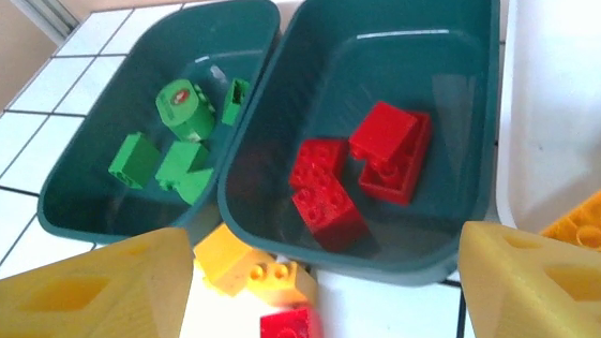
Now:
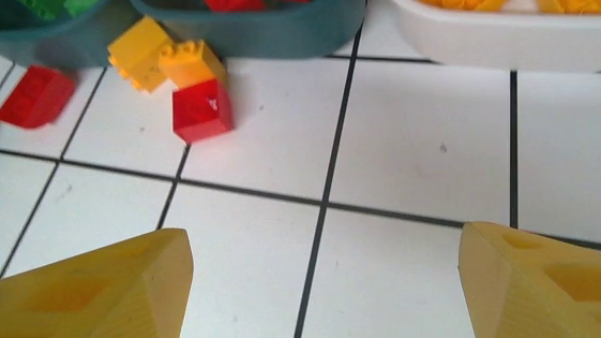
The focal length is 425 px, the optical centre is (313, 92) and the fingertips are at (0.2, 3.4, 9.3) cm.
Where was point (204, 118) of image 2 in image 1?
out of view
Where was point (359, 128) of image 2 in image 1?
out of view
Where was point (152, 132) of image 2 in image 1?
[233, 337]
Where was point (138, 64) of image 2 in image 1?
[224, 275]
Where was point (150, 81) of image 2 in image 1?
[234, 288]
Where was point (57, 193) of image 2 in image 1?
out of view
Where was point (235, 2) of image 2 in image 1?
[330, 218]
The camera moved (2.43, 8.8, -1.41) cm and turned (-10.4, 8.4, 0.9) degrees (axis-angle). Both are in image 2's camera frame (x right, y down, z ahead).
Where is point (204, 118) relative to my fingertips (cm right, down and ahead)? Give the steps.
Same point in image 1: out of view, so can't triangulate
Depth ≈ 26.3 cm
Right of the camera = (x - centre x) * depth / focal length = (204 - 313) * 26.3 / 425 = -6.7 cm
Down from the camera = (y - centre y) * depth / focal length = (118 - 92) * 26.3 / 425 = 1.6 cm
From the fingertips = (right, down, depth) - fingertips = (-6.7, 1.6, 26.3) - (0.2, 3.4, 9.3) = (-6.9, -1.8, 17.0) cm
Between the fingers? no
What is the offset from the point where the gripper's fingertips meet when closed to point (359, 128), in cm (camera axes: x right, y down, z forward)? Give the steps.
Same point in image 1: out of view, so can't triangulate
Depth ≈ 26.0 cm
Right of the camera = (x - centre x) * depth / focal length = (359 - 313) * 26.0 / 425 = 2.8 cm
Down from the camera = (y - centre y) * depth / focal length = (128 - 92) * 26.0 / 425 = 2.2 cm
From the fingertips = (right, down, depth) - fingertips = (2.8, 2.2, 26.0) - (0.2, 3.4, 9.3) = (2.6, -1.2, 16.7) cm
Between the fingers? no
